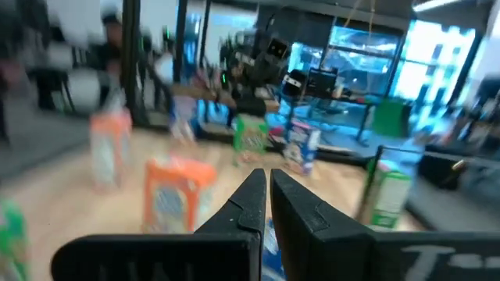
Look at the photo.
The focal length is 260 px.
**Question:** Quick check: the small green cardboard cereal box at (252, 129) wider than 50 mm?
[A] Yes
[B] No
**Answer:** A

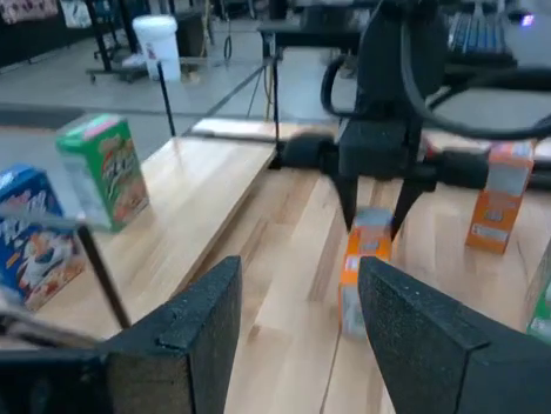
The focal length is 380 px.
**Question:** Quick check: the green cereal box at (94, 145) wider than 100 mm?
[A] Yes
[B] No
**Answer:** B

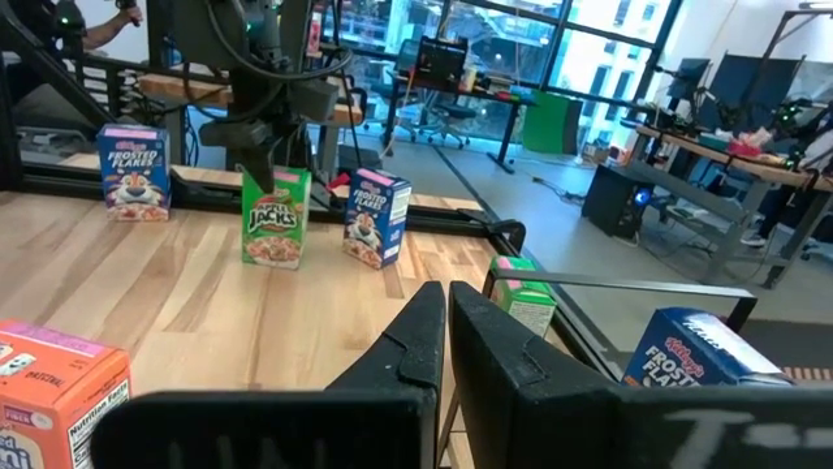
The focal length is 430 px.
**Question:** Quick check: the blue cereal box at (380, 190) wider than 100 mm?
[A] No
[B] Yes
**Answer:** A

